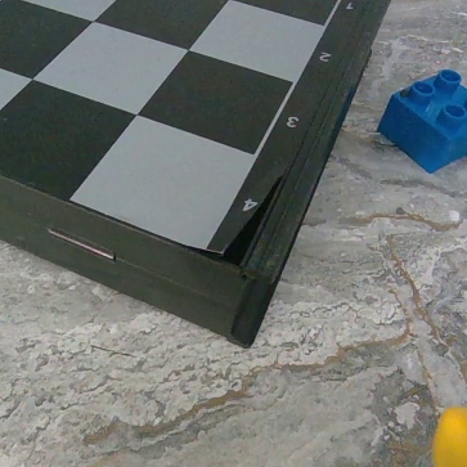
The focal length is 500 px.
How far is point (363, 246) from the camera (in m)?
0.184
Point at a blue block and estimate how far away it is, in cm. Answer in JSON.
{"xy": [439, 117], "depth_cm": 19.9}
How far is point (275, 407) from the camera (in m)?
0.148
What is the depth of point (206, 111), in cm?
16.2
